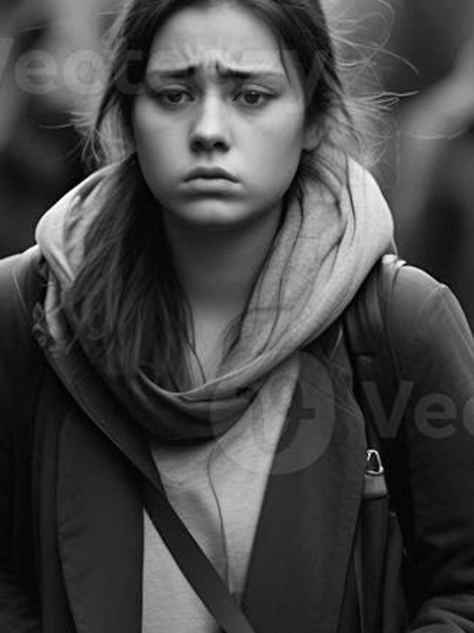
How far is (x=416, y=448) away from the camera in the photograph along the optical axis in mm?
7156

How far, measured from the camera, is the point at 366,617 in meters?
7.19

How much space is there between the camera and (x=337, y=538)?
7.08 meters

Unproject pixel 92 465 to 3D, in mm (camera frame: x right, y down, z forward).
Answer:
(-195, 201, 7203)

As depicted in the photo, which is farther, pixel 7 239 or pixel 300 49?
pixel 7 239

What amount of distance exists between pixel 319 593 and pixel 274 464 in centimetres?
20

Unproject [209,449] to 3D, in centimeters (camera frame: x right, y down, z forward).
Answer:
(-4, 18, 721)

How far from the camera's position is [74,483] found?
7.20 m

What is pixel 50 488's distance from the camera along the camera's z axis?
7276mm

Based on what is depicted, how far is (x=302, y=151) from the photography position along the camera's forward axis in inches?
295

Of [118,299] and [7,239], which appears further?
[7,239]

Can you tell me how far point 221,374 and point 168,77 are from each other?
16.0 inches

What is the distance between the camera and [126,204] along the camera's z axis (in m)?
7.54

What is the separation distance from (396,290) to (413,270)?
0.53 ft

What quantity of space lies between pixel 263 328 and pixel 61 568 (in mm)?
423

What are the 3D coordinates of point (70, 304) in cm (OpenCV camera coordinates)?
(-23, -2, 731)

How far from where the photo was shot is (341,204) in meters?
7.41

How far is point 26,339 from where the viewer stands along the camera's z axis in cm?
747

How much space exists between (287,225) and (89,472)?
18.7 inches

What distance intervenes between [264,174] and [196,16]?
24 centimetres

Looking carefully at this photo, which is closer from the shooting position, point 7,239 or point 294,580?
point 294,580
